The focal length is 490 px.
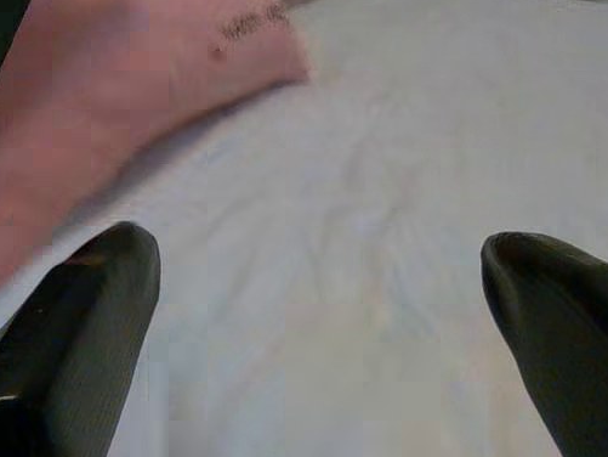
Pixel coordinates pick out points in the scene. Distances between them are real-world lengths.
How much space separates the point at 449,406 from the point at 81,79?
28.3 centimetres

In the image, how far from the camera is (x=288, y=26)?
1.574 ft

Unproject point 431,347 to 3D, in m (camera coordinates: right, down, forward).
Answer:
(0.069, 0.065, 0.275)

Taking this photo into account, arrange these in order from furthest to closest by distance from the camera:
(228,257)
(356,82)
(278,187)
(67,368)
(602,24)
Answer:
1. (602,24)
2. (356,82)
3. (278,187)
4. (228,257)
5. (67,368)

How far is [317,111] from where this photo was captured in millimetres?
482

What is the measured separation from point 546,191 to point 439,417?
0.765 feet

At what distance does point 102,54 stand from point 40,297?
0.285 m

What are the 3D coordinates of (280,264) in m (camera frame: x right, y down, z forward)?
(-0.015, 0.023, 0.313)

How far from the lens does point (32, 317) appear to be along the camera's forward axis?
6.6cm

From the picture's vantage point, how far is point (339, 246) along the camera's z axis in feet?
1.086

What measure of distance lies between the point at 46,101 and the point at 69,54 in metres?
0.035

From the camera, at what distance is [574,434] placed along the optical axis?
79mm

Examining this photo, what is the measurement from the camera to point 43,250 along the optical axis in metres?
0.299

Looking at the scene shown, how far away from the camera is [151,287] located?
0.325 feet

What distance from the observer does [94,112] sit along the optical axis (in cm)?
30.7

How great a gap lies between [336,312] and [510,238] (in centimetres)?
19.8

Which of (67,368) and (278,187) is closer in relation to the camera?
(67,368)

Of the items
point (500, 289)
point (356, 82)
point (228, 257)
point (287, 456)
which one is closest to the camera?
point (500, 289)

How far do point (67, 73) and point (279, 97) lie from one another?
24.1 cm

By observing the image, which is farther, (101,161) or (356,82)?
(356,82)

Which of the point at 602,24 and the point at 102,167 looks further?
the point at 602,24

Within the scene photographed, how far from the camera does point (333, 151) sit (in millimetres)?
427

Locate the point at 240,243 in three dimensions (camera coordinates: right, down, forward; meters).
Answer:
(-0.042, 0.010, 0.324)
